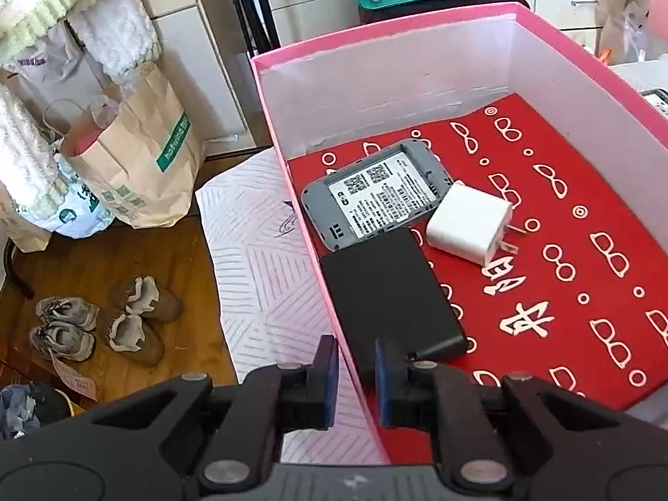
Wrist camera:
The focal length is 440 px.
Does a band rising from the image's bottom edge touch the black flat pack before it touches the white plug charger? -> yes
In photo terms, if a rope tied to the white plug charger is pulled leftwards, does the white plug charger move toward the centre or away from the centre? -> toward the centre
